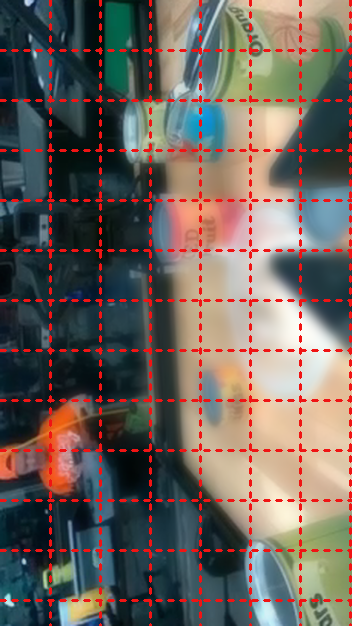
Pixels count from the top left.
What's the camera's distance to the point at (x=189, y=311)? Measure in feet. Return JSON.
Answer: {"result_ft": 2.3}
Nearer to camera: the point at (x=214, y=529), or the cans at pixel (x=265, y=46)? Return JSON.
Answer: {"result": "cans at pixel (x=265, y=46)"}
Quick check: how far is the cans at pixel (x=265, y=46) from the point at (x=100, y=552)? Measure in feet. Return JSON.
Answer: {"result_ft": 7.2}
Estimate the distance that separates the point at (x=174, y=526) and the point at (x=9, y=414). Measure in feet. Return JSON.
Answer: {"result_ft": 4.6}
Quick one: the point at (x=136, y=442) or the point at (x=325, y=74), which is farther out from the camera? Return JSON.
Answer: {"result": "point at (x=136, y=442)"}
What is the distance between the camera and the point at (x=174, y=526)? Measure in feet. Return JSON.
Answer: {"result_ft": 11.9}
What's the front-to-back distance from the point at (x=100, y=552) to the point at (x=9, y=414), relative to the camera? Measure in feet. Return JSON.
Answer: {"result_ft": 4.7}
